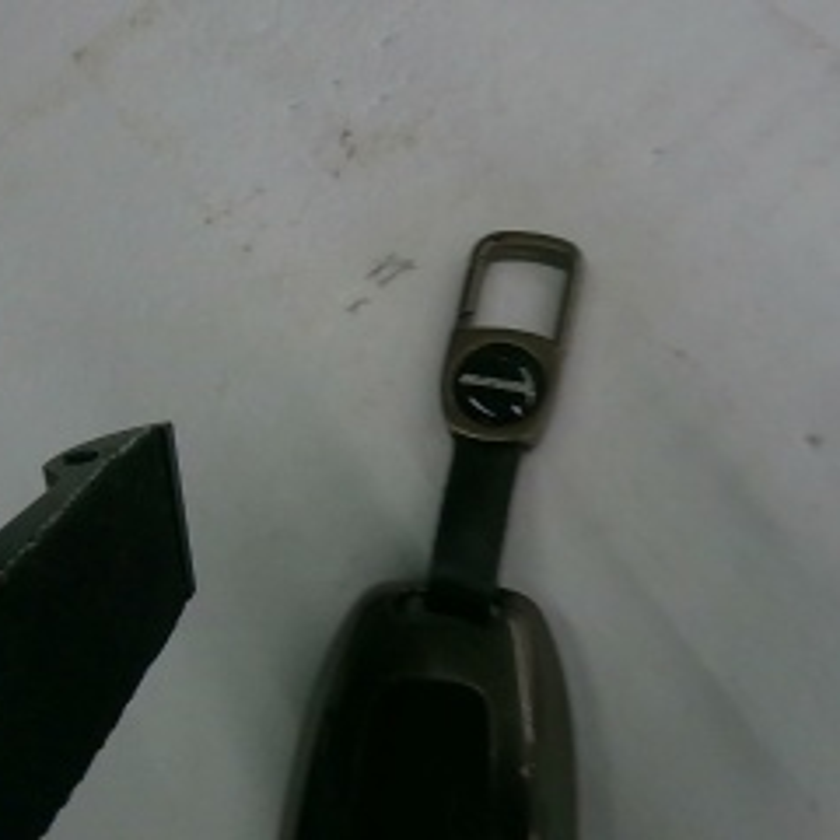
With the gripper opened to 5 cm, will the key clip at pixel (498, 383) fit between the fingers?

yes

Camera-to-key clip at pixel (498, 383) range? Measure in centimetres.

12.9 cm

